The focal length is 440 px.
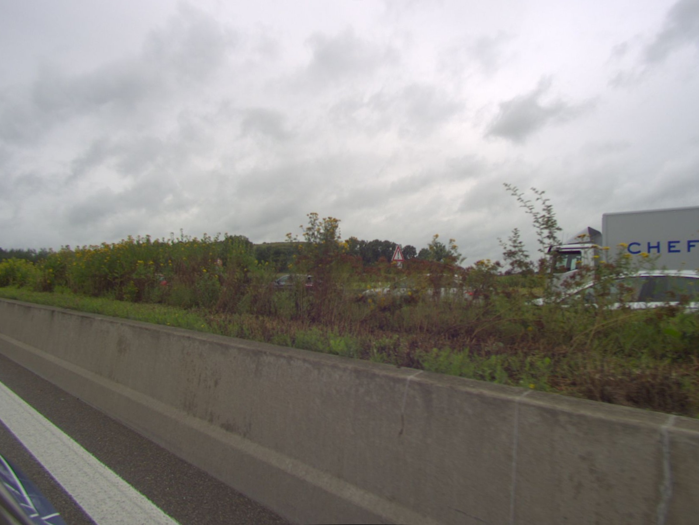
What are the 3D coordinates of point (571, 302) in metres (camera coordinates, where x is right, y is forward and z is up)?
(1.69, 3.28, -0.29)

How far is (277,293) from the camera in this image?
5.91 metres

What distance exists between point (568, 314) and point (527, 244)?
0.60 meters

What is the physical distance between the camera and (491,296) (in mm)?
3751

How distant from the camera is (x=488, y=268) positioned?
3.77 meters

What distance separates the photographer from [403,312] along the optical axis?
15.3 feet

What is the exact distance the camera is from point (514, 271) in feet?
11.9

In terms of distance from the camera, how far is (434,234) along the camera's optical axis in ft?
13.2

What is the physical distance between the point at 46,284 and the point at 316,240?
36.1 feet

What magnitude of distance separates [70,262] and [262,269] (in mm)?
9243

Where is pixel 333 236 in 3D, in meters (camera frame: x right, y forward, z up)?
(-0.19, 4.97, 0.28)

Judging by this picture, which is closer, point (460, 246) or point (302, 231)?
point (460, 246)

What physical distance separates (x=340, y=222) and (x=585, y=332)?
2711mm

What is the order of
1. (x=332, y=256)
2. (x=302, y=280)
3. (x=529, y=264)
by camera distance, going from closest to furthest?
(x=529, y=264), (x=332, y=256), (x=302, y=280)

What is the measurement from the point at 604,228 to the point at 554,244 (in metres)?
11.7

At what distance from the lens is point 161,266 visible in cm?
854

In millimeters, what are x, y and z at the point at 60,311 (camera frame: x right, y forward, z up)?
(-4072, 6268, -672)

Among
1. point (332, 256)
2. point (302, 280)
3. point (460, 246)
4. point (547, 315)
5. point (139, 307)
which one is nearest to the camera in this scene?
point (547, 315)

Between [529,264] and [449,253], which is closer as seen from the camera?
[529,264]

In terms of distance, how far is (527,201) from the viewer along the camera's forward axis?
348cm

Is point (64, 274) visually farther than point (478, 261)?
Yes

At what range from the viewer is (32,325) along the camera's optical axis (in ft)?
23.3

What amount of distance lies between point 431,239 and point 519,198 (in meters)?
0.89
